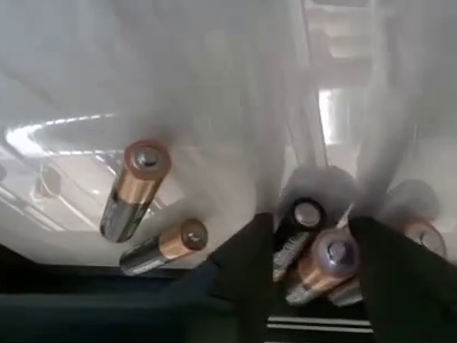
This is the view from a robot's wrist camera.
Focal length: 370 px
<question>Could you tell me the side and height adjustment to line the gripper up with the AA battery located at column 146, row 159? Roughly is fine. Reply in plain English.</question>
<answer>In the plane at right angles to the fingers, the tool must move to align with the AA battery located at column 146, row 159 by 4 cm to the left and 3 cm up.</answer>
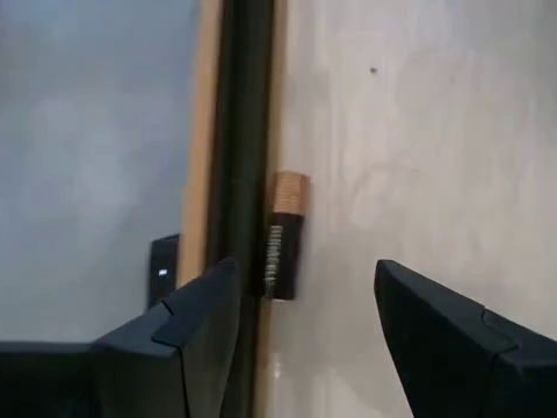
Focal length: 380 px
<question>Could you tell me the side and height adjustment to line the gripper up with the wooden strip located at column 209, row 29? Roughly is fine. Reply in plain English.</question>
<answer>In the plane at right angles to the fingers, the tool must move to align with the wooden strip located at column 209, row 29 by 3 cm to the left and 7 cm up.</answer>
